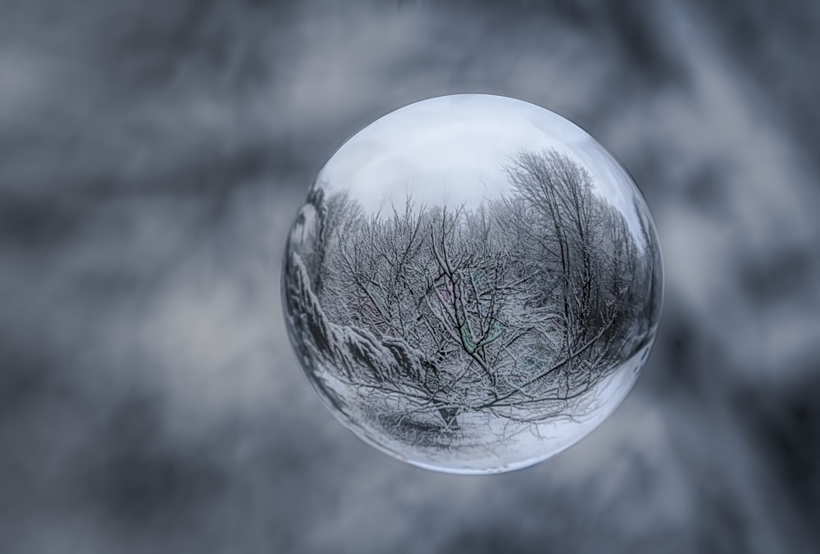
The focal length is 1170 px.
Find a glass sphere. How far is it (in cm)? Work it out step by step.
Position in the image: (472, 284)
Edges: (321, 399), (623, 170)
Apparent size = √((623 − 321)² + (399 − 170)²) = 379 px
True size ≈ 8.0 cm
Depth = focal length × true size / apparent size = 1170 × 8.0 / 379 = 24.7 cm
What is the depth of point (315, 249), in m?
0.254
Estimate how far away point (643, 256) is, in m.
0.255
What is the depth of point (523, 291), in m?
0.244
